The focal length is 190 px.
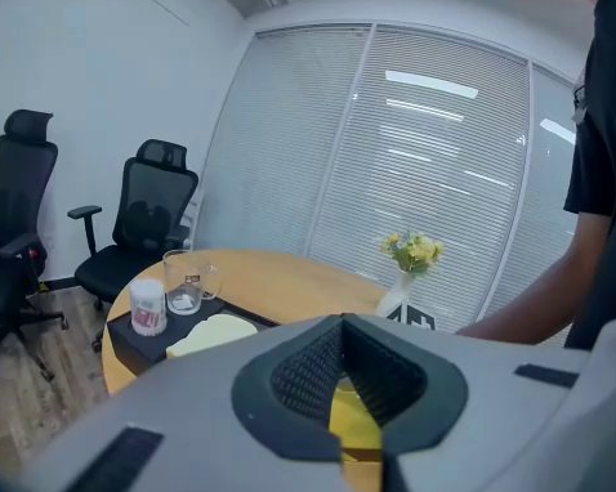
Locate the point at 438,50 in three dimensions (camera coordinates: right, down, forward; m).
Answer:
(0.783, -1.195, 0.662)

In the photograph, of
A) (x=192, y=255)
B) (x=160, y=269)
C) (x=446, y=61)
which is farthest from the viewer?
(x=446, y=61)

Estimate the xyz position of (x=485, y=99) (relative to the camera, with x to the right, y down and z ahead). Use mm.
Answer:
(993, -804, 629)

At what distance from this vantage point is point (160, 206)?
1.109m

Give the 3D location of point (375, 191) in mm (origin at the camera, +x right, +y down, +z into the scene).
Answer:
(371, -298, 993)

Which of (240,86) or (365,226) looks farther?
(240,86)

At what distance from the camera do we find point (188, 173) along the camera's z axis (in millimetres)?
1146

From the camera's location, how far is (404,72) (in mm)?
791

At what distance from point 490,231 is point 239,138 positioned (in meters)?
1.785

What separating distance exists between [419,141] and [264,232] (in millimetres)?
1125

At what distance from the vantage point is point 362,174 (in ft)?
3.304

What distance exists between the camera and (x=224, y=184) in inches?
56.62

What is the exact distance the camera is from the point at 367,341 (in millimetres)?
85

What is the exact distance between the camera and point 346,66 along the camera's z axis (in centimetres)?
92.7

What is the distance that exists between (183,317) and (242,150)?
133.5cm

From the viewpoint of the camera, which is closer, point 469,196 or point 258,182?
point 469,196

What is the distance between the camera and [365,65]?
87.5 cm

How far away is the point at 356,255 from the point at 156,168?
4.545 ft

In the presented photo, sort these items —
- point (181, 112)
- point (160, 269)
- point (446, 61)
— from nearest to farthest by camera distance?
point (160, 269) < point (446, 61) < point (181, 112)

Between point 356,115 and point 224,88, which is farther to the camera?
point 224,88

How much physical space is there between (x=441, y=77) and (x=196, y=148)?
1.874m

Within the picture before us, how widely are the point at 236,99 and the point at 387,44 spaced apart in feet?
4.059

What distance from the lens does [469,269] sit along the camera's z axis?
0.843 metres
